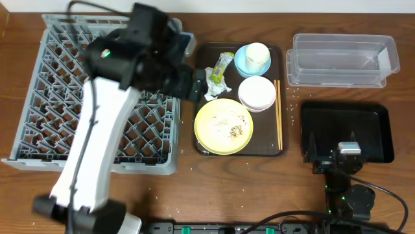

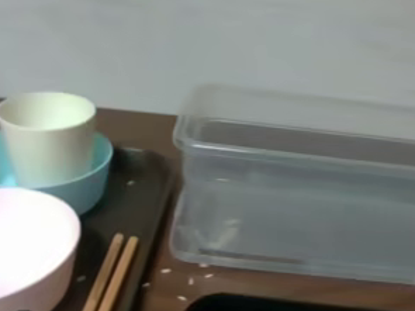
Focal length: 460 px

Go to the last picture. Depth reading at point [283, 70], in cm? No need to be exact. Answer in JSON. {"answer_cm": 58}
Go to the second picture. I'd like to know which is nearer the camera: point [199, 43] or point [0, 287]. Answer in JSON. {"answer": "point [0, 287]"}
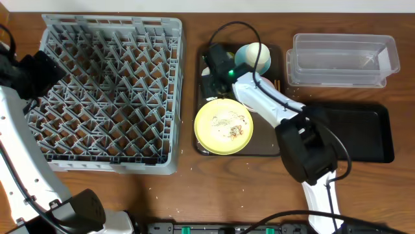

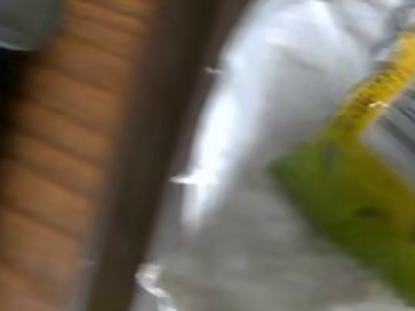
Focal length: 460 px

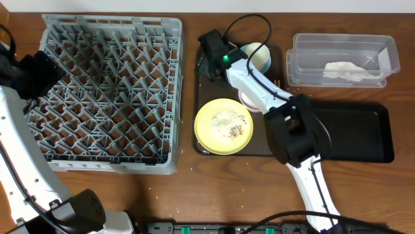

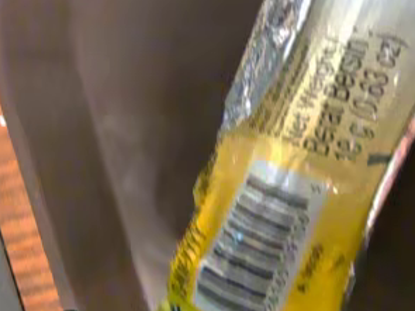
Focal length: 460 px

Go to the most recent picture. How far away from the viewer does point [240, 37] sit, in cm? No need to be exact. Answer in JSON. {"answer_cm": 11}
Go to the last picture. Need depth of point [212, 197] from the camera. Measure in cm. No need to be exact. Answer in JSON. {"answer_cm": 9}
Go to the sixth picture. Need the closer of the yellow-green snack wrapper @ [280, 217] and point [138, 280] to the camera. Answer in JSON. {"answer": "yellow-green snack wrapper @ [280, 217]"}
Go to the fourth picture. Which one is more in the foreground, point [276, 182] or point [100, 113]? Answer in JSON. {"answer": "point [276, 182]"}
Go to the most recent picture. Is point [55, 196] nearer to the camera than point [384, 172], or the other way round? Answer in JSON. {"answer": "point [384, 172]"}
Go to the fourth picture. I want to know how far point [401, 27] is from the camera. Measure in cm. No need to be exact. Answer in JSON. {"answer_cm": 11}
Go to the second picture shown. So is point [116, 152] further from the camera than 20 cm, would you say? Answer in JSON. {"answer": true}
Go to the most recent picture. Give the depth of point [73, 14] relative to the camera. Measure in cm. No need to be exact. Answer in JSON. {"answer_cm": 14}
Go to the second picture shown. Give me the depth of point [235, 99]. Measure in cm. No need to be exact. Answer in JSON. {"answer_cm": 43}
